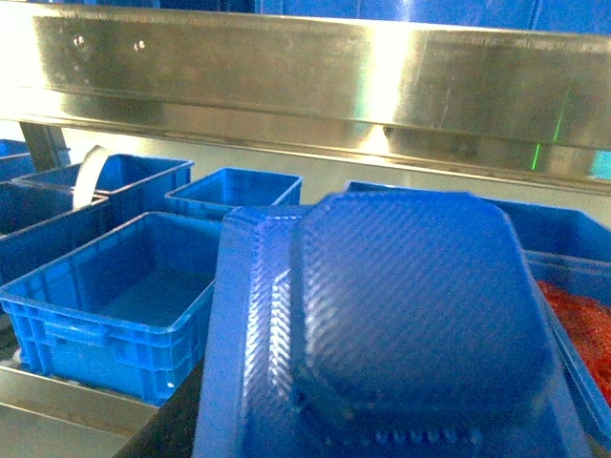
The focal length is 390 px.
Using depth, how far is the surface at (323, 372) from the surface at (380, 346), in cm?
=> 1.1 cm
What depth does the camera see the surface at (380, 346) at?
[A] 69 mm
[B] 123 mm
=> A
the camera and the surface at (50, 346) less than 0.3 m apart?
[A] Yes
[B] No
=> B
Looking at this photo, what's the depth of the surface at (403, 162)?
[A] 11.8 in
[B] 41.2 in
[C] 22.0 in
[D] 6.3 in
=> A
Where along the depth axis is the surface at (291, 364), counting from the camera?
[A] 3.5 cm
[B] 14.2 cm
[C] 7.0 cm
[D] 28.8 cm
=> C
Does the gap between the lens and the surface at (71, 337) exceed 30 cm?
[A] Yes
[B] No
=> A
